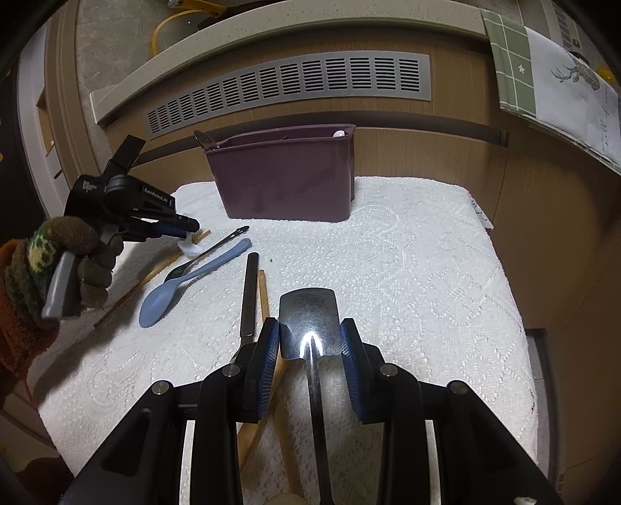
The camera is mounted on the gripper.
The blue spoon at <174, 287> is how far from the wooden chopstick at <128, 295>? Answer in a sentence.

The blue spoon at <174, 287> lies at a distance from the wooden chopstick at <128, 295> of about 8.9 cm.

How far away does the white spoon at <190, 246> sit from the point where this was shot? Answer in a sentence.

The white spoon at <190, 246> appears at a camera distance of 28.6 cm.

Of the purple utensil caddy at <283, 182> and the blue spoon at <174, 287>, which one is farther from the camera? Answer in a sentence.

Comparing how far the blue spoon at <174, 287> and the purple utensil caddy at <283, 182> are from the camera, the farther is the purple utensil caddy.

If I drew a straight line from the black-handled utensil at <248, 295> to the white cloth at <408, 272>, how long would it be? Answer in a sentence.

The distance separating the black-handled utensil at <248, 295> and the white cloth at <408, 272> is roughly 15.0 cm.

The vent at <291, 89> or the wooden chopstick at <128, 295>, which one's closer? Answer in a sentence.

Between the wooden chopstick at <128, 295> and the vent at <291, 89>, the one more in the foreground is the wooden chopstick.

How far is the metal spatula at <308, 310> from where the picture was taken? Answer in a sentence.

The estimated depth of the metal spatula at <308, 310> from the camera is 12.7 cm.

